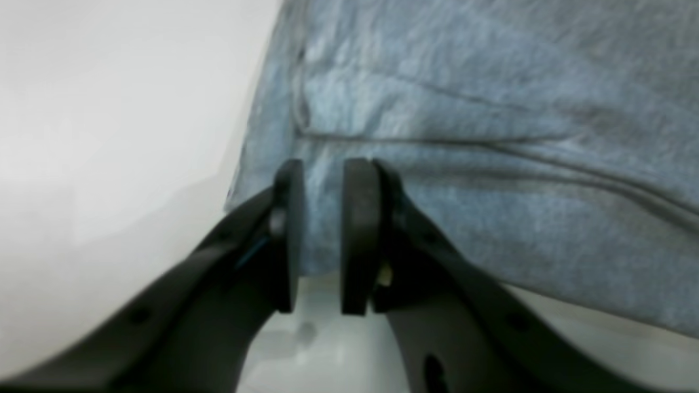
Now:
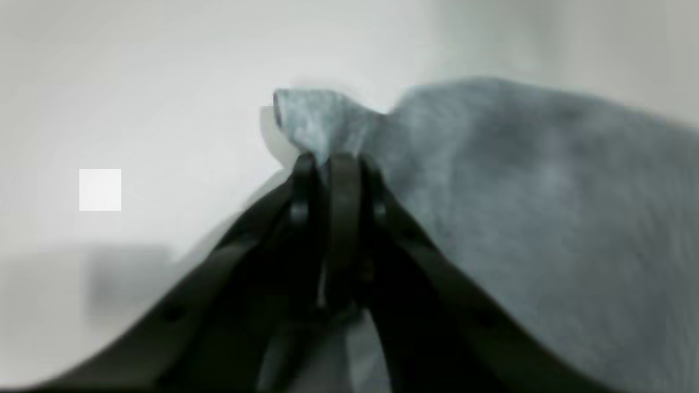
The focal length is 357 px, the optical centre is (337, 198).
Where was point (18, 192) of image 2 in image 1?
out of view
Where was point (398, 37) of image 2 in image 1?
out of view
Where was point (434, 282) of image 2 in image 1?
on the gripper
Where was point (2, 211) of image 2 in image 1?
out of view
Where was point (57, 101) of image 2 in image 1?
out of view
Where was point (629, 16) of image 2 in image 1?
out of view
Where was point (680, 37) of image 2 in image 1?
out of view
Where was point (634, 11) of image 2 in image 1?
out of view
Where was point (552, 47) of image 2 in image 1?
out of view
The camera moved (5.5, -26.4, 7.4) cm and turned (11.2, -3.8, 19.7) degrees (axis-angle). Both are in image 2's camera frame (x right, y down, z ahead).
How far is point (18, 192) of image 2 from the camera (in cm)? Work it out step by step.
Match in image 1: out of view, so can't triangulate
Depth by eye ~ 12.8 cm
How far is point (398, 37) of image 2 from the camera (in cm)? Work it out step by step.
Match in image 1: out of view, so can't triangulate
Depth by eye ~ 16.1 cm
